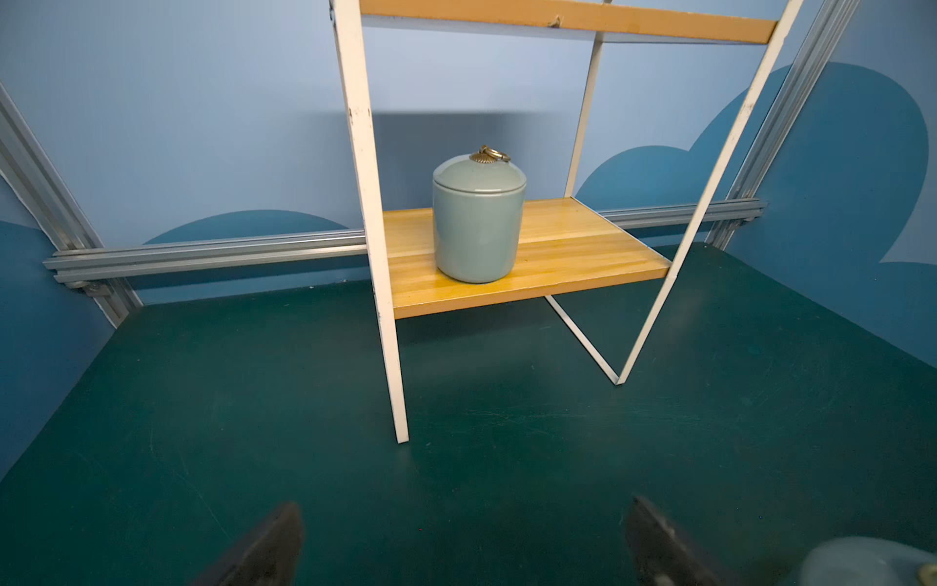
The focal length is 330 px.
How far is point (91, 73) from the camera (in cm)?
37.6
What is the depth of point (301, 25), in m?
0.402
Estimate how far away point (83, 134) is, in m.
0.401
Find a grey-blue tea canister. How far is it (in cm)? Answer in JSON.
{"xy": [479, 186], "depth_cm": 23.0}
